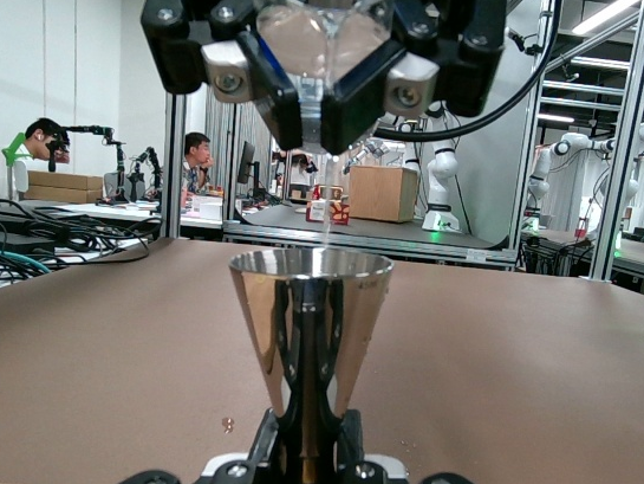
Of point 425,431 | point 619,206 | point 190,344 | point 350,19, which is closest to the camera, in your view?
point 350,19

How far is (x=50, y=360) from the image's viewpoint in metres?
0.413

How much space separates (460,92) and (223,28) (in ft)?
0.341

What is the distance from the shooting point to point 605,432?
362 millimetres

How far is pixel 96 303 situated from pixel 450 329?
18.77 inches

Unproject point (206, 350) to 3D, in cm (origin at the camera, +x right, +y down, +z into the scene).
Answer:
(-11.8, 11.1, 46.8)

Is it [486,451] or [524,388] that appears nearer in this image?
[486,451]

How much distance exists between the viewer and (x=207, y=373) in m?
0.415

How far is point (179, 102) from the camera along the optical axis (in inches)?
46.21

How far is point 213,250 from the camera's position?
1.156 metres

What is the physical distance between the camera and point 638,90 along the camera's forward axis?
1157 millimetres

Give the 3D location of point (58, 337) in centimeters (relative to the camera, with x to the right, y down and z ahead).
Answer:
(-26.9, 9.8, 47.1)

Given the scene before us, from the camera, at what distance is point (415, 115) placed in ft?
0.651

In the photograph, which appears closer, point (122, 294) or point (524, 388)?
point (524, 388)

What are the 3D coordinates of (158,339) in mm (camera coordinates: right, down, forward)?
(-174, 104, 492)

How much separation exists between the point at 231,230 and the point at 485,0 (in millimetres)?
1651

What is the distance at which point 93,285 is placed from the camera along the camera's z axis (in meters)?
0.695

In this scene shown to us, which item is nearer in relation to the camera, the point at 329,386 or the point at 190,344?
the point at 329,386

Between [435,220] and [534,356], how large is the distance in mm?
1964

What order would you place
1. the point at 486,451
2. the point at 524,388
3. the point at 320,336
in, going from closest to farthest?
the point at 320,336, the point at 486,451, the point at 524,388

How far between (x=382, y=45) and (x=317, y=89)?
3.4 cm

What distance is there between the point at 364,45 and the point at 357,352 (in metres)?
0.134

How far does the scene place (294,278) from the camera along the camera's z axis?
0.320 feet
